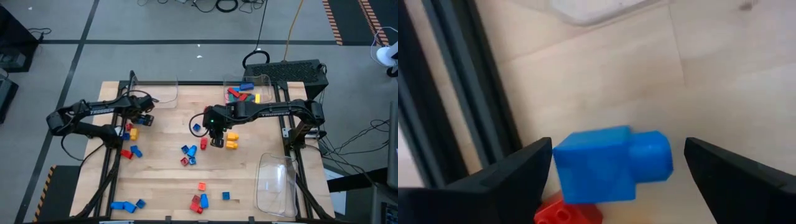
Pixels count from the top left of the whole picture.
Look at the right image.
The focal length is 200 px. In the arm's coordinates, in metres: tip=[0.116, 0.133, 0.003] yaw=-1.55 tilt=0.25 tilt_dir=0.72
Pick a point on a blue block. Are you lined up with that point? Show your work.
Blue block: at (609, 163)
Where the gripper would land: (617, 148)
Gap right in the picture ≈ -0.002 m
Gap up in the picture ≈ -0.002 m
Picture right, in the arm's axes = (cos(yaw), sin(yaw)) = (cos(-1.55), sin(-1.55)) = (0.021, -1.000)
Picture up, in the arm's axes = (-sin(yaw), cos(yaw)) = (1.000, 0.021)
Move = gap right × picture right + gap up × picture up = -0.002 × (0.021, -1.000) + (-0.002) × (1.000, 0.021) = (-0.002, 0.002) m
Target = tip + move = (0.116, 0.133) + (-0.002, 0.002) = (0.114, 0.135) m
Distance to move = √((-0.002)² + 0.002²) = 0.003 m
Lined up (within 0.02 m)? 0.003 < 0.02, so yes
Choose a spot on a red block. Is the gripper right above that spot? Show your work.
Red block: at (567, 213)
Where the gripper would land: (617, 148)
Gap right in the picture ≈ -0.029 m
Gap up in the picture ≈ -0.041 m
Picture right, in the arm's axes = (cos(yaw), sin(yaw)) = (cos(-1.55), sin(-1.55)) = (0.021, -1.000)
Picture up, in the arm's axes = (-sin(yaw), cos(yaw)) = (1.000, 0.021)
Move = gap right × picture right + gap up × picture up = -0.029 × (0.021, -1.000) + (-0.041) × (1.000, 0.021) = (-0.042, 0.028) m
Target = tip + move = (0.116, 0.133) + (-0.042, 0.028) = (0.074, 0.161) m
Distance to move = √((-0.042)² + 0.028²) = 0.050 m
Lined up (within 0.02 m)? 0.050 ≥ 0.02, so no
